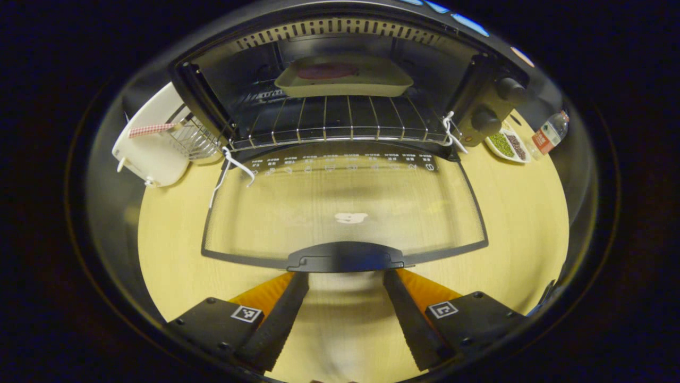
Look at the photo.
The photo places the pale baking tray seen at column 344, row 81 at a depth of 17.0 centimetres.
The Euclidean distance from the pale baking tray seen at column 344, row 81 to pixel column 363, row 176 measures 14.2 centimetres.
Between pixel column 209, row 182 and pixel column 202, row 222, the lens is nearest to pixel column 202, row 222.
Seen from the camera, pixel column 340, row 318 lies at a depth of 12.8 centimetres.
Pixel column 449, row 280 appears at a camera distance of 13.5 centimetres.
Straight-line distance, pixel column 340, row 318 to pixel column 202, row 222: 22.2 centimetres.
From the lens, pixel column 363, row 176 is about 18.9 centimetres away.
